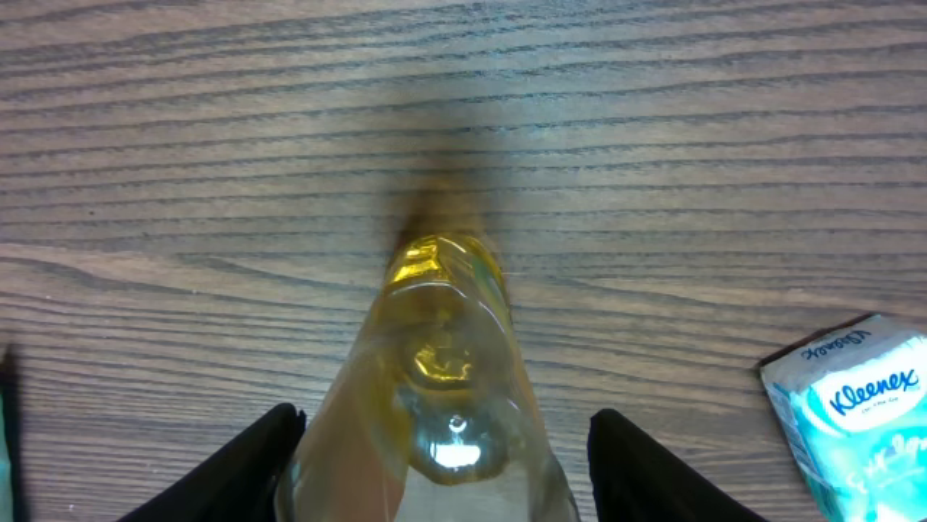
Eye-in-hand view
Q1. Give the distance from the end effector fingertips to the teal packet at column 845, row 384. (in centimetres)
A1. 15.6 cm.

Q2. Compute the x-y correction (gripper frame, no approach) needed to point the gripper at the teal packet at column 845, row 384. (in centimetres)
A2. Right: 13.8 cm, down: 3.9 cm.

